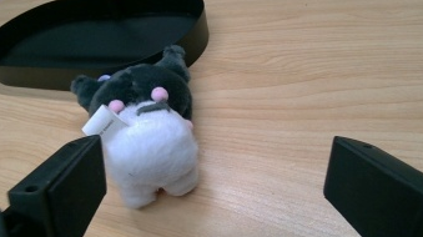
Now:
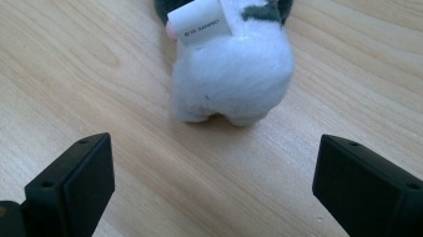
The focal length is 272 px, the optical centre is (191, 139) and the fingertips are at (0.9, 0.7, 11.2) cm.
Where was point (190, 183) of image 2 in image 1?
out of view
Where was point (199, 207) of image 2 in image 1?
out of view
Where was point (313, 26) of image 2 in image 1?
[223, 108]
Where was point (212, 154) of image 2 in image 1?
[169, 227]
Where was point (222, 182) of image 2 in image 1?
out of view
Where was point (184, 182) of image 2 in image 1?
out of view
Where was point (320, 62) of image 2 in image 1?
[236, 129]
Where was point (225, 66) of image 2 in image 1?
[129, 146]
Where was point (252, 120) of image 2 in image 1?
[184, 184]
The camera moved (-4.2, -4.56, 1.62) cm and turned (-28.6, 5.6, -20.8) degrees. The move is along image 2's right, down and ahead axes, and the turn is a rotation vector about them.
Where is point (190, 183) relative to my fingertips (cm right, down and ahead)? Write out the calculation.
Same point in image 1: out of view, so can't triangulate
Depth ≈ 13.7 cm
Right of the camera = (x - centre x) * depth / focal length = (190 - 191) * 13.7 / 272 = -0.1 cm
Down from the camera = (y - centre y) * depth / focal length = (183 - 139) * 13.7 / 272 = 2.2 cm
From the fingertips = (right, down, depth) - fingertips = (-0.1, 2.2, 13.7) - (0.9, 0.7, 11.2) = (-1.0, 1.5, 2.5) cm
Between the fingers? no
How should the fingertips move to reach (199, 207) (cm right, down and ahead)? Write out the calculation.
Same point in image 1: out of view, so can't triangulate
Depth ≈ 13.4 cm
Right of the camera = (x - centre x) * depth / focal length = (199 - 191) * 13.4 / 272 = 0.4 cm
Down from the camera = (y - centre y) * depth / focal length = (207 - 139) * 13.4 / 272 = 3.4 cm
From the fingertips = (right, down, depth) - fingertips = (0.4, 3.4, 13.4) - (0.9, 0.7, 11.2) = (-0.5, 2.7, 2.2) cm
Between the fingers? no
